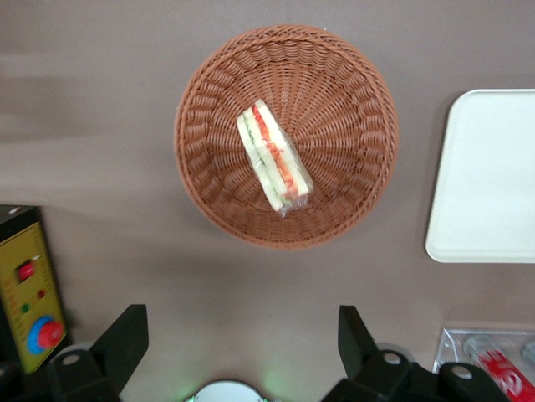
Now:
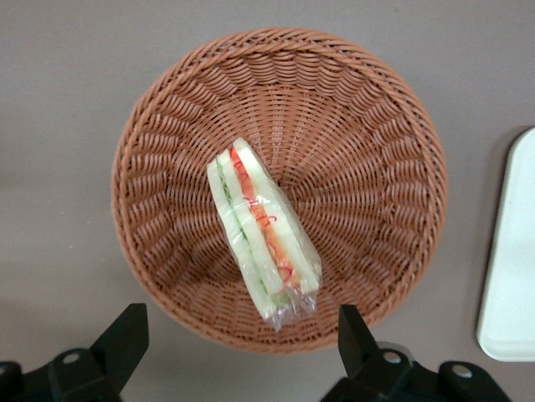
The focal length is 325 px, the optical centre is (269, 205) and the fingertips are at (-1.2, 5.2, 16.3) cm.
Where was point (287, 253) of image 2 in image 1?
[290, 171]
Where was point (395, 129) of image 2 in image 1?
[365, 93]
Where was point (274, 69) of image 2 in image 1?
[283, 51]
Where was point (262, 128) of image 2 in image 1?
[274, 92]
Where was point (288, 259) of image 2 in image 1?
[290, 174]
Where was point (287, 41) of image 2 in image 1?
[292, 34]
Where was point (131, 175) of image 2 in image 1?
[187, 124]
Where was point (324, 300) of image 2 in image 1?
[316, 215]
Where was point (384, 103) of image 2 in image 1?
[357, 75]
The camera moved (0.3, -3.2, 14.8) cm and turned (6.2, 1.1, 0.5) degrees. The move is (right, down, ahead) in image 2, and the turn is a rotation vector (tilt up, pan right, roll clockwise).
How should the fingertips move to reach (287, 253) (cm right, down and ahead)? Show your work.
Same point in image 1: (290, 171)
Lens distortion: small
With the camera's turn undone = (290, 171) rotated by (-6.2, -1.1, -0.5) degrees = (283, 206)
Shift in y = 206 - 253 = -47 px
Pixels from centre = 206 - 205 = 1 px
Depth = (focal length × move down - pixels from centre × move ahead) / shift = (325 × (-3.2) - 1 × 14.8) / (-47) = (-1040 - 14.8) / (-47) = -1054.8 / (-47) = 22.4 cm
Right of the camera = (x - centre x) × depth / focal length = (287 - 269) × 22.4 / 325 = 1.2 cm
Down from the camera = (y - centre y) × depth / focal length = (253 - 205) × 22.4 / 325 = 3.3 cm
From the fingertips = (right, down, depth) - fingertips = (1.2, 3.3, 22.4) - (-1.2, 5.2, 16.3) = (2.4, -1.9, 6.1) cm
Between the fingers? no
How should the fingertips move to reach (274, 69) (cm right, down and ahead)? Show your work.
Same point in image 1: (283, 51)
Lens distortion: small
With the camera's turn undone = (283, 51) rotated by (-6.2, -1.1, -0.5) degrees = (275, 92)
Shift in y = 92 - 69 = 23 px
Pixels from centre = 92 - 205 = -113 px
Depth = (focal length × move down - pixels from centre × move ahead) / shift = (325 × (-3.2) - (-113) × 14.8) / 23 = (-1040 - (-1672.4)) / 23 = 632.4 / 23 = 27.5 cm
Right of the camera = (x - centre x) × depth / focal length = (274 - 269) × 27.5 / 325 = 0.4 cm
Down from the camera = (y - centre y) × depth / focal length = (69 - 205) × 27.5 / 325 = -11.5 cm
From the fingertips = (right, down, depth) - fingertips = (0.4, -11.5, 27.5) - (-1.2, 5.2, 16.3) = (1.6, -16.7, 11.2) cm
Between the fingers? no
